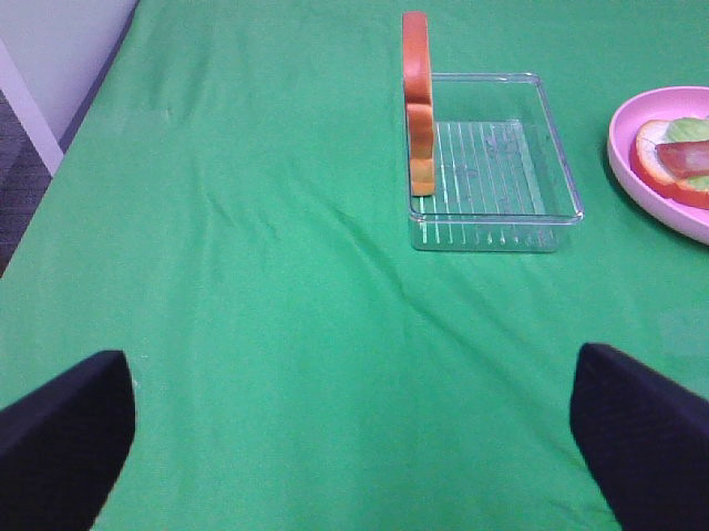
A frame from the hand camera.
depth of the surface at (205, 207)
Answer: I'd estimate 487 mm.
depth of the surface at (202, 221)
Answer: I'd estimate 476 mm.
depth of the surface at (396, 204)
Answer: I'd estimate 490 mm.
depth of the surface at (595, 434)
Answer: I'd estimate 112 mm.
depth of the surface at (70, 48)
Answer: I'd estimate 589 mm.
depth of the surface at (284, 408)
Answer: I'd estimate 369 mm.
